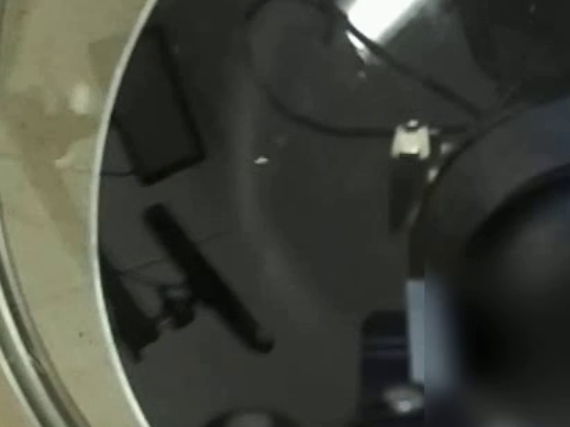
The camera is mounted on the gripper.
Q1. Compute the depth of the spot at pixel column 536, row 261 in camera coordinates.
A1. 15.9 cm

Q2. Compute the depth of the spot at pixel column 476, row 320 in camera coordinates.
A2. 16.4 cm

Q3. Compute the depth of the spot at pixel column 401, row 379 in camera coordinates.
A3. 13.8 cm

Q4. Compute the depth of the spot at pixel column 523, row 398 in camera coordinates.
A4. 16.5 cm

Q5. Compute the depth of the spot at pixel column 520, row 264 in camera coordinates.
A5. 16.0 cm

